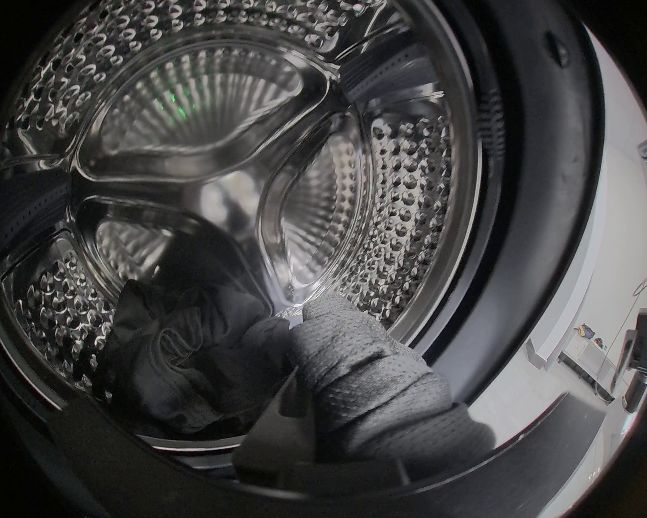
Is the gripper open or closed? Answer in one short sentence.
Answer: I can't tell for sure, because the gripper's jaws aren't clearly visible among the dark shapes and fabric.
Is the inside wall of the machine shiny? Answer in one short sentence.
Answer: Yes, the inside wall is shiny metal.
The spot at (x=221, y=368) and the drum @ (x=202, y=134): distance?
Answer: 25.8 cm.
whats closer to the camera the spot at (x=269, y=250) or the drum @ (x=202, y=134)
Answer: The drum @ (x=202, y=134).
For this image, determine the depth of the spot at (x=215, y=227).
Answer: 20.3 cm.
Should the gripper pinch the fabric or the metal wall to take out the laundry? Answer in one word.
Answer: Fabric.
Can you tell if the spot at (x=239, y=393) is more than 5 cm away from the camera?
Answer: Yes.
